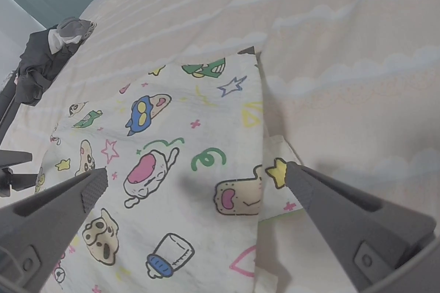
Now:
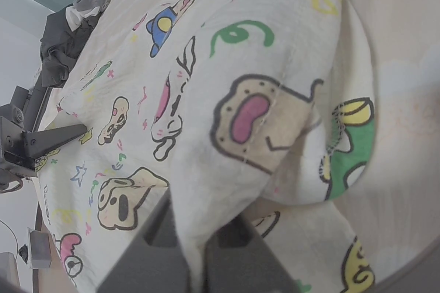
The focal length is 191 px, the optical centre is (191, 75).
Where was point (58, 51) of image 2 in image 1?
[36, 72]
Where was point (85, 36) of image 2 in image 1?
[63, 60]
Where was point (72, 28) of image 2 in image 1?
[52, 51]
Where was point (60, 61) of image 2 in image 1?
[36, 81]
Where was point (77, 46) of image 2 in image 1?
[54, 69]
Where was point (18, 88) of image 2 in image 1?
out of view
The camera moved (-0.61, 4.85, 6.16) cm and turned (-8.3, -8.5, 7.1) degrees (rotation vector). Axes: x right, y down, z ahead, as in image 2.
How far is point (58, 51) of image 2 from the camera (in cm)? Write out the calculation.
In image 1: (36, 72)
Lens distortion: too large to triangulate
Depth by eye: about 60.3 cm
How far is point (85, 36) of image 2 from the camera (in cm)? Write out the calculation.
In image 1: (63, 60)
Lens distortion: too large to triangulate
Depth by eye: about 68.6 cm
